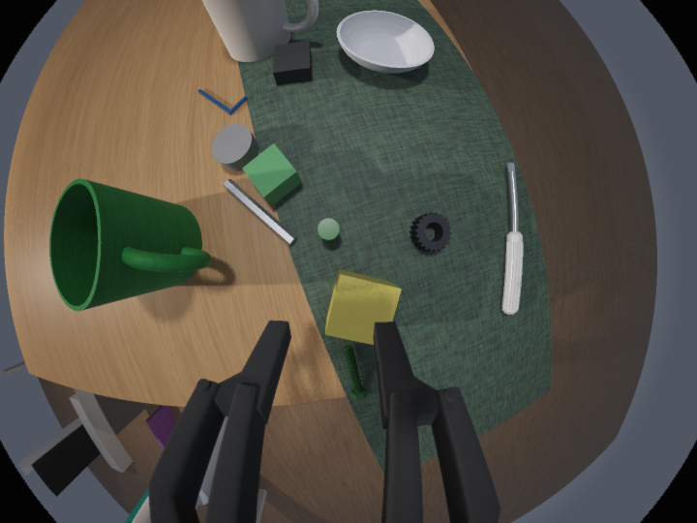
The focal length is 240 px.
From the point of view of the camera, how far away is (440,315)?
0.205 meters

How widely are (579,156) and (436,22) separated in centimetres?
212.7

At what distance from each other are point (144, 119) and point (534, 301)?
1.603 ft

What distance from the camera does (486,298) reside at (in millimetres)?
207

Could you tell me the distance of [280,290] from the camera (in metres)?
0.196

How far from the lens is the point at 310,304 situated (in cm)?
19.8

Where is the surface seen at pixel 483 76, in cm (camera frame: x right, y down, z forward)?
(91.8, -125.3, 113.8)

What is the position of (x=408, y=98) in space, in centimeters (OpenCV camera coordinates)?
(5.7, -15.7, 19.3)

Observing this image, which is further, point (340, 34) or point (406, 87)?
point (406, 87)

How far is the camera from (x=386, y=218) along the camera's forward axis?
7.78 inches

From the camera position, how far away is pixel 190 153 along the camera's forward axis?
0.603 feet

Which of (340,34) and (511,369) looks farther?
(511,369)

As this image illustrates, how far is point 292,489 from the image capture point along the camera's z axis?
121.0cm

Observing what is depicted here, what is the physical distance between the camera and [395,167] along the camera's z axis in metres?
0.196

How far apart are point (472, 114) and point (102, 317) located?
0.485 m

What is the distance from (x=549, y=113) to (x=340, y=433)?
2.701 m
